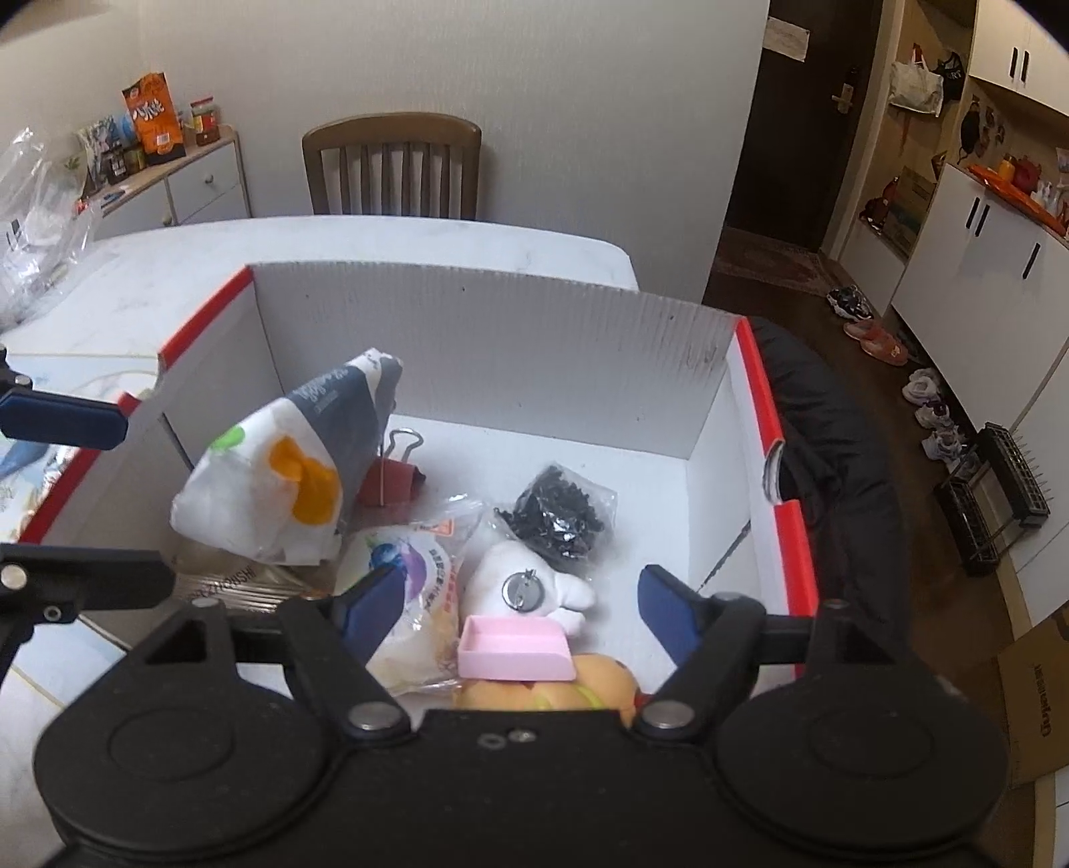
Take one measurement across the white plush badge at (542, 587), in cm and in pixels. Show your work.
Real size ≈ 5.7 cm
Opposite edges: (471, 576), (595, 596)
Size in the image = √((595 − 471)² + (596 − 576)²) = 126 px
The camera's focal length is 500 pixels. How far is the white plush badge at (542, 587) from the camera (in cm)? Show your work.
Depth = focal length × real size / size in the image = 500 × 5.7 / 126 = 22.6 cm
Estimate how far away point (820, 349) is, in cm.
178.9
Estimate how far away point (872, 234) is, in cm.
193.7
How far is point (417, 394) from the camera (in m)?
0.302
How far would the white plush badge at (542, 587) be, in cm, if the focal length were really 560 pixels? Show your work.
Depth = focal length × real size / size in the image = 560 × 5.7 / 126 = 25.3 cm
